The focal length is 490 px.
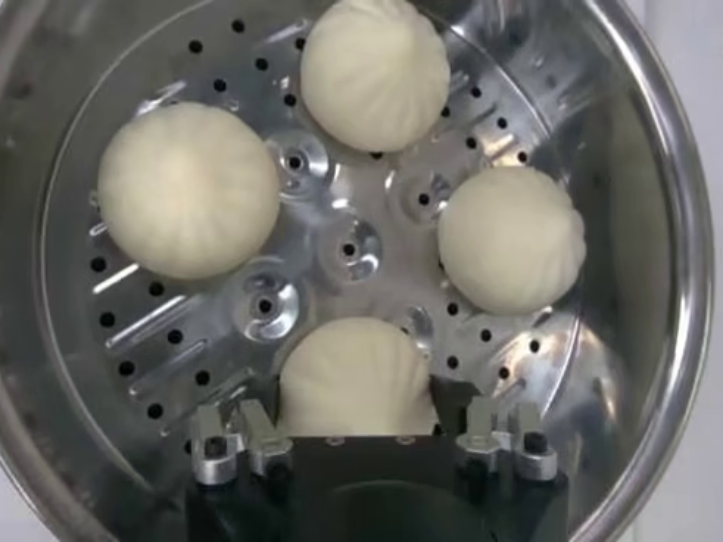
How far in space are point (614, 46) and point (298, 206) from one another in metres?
0.166

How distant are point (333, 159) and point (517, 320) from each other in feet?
0.425

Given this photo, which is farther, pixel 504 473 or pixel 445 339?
pixel 445 339

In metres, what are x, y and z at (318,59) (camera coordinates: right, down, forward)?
(-0.020, -0.095, 0.220)

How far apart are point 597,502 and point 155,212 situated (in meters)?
0.204

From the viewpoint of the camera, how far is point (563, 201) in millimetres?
238

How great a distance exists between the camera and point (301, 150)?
9.55 inches

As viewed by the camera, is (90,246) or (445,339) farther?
(445,339)

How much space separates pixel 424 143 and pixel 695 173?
0.123m

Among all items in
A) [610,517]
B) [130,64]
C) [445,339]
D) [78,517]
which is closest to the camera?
[78,517]

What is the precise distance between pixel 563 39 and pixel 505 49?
2.9cm

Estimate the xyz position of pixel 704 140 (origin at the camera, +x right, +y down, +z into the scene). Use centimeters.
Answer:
(30.6, -11.6, 45.0)

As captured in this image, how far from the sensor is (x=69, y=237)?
0.202m

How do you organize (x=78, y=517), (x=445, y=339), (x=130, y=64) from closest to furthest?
(x=78, y=517)
(x=130, y=64)
(x=445, y=339)

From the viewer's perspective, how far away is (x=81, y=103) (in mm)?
200

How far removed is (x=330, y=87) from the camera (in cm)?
22.2

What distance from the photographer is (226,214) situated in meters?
0.194

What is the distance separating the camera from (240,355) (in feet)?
0.741

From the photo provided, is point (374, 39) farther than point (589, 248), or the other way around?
point (589, 248)

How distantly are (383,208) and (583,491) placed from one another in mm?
154

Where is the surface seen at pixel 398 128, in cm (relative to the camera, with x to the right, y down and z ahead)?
(1.7, -6.7, 23.4)

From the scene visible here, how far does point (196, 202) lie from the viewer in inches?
7.33

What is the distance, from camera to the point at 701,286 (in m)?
0.215
